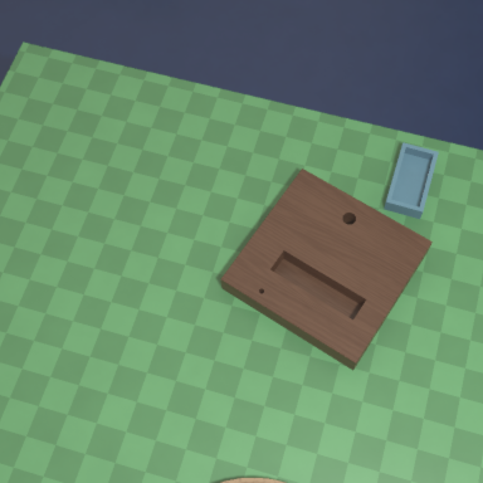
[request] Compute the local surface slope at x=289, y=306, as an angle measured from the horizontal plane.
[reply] About 0°
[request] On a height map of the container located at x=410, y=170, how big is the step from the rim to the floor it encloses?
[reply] About 1.3 centimetres
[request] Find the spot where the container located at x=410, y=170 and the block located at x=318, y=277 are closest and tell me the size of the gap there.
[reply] About 1.9 centimetres
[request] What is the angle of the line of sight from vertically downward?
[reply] About 25°
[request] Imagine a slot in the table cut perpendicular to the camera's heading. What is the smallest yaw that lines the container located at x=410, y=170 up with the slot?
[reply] About 72°
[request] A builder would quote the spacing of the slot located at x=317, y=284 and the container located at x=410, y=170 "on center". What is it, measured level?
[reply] About 17.4 centimetres
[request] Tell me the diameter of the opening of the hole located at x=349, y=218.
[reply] About 1.5 centimetres
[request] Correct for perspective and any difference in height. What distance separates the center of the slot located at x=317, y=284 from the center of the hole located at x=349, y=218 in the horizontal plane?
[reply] About 8.5 centimetres
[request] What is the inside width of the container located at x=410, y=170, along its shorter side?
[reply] About 3.2 centimetres
